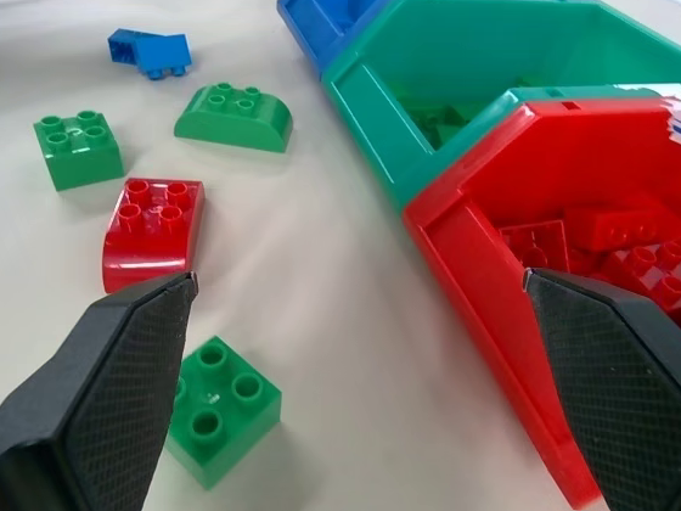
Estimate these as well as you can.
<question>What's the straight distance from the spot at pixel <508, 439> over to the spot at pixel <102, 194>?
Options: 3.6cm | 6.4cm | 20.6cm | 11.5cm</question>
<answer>20.6cm</answer>
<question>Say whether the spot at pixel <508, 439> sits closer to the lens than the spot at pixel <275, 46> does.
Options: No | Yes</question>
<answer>Yes</answer>
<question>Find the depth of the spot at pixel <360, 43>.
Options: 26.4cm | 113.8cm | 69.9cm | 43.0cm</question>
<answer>26.4cm</answer>
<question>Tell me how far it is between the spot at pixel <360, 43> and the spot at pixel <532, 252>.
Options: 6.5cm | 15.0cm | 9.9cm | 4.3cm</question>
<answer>15.0cm</answer>
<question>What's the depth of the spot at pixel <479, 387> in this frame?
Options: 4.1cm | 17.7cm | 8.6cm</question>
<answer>17.7cm</answer>
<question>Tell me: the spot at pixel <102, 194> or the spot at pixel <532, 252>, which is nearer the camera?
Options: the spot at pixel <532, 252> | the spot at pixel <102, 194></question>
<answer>the spot at pixel <532, 252></answer>
